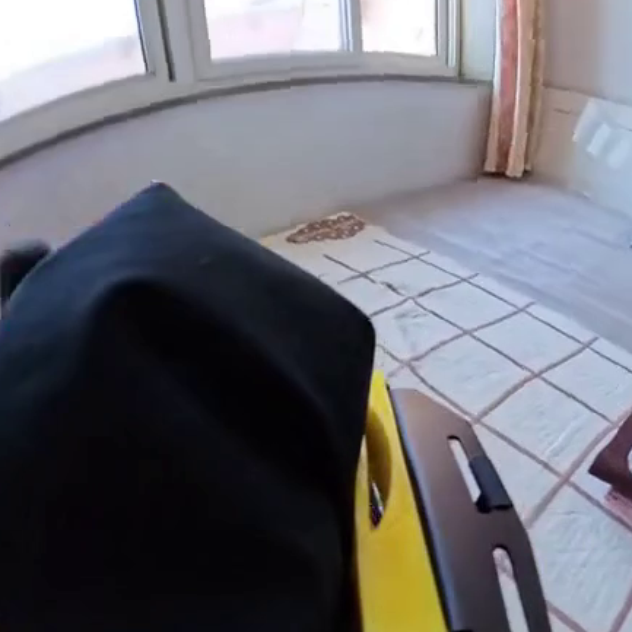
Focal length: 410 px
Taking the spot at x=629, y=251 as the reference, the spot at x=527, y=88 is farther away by 1.3 feet.
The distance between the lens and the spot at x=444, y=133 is 5.9 feet.
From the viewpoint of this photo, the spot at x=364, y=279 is 3.7 feet away.
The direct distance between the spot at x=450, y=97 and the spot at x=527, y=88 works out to 1.3 feet.
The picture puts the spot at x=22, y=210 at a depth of 3.3 feet.
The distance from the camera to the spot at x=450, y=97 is 5.7 feet.
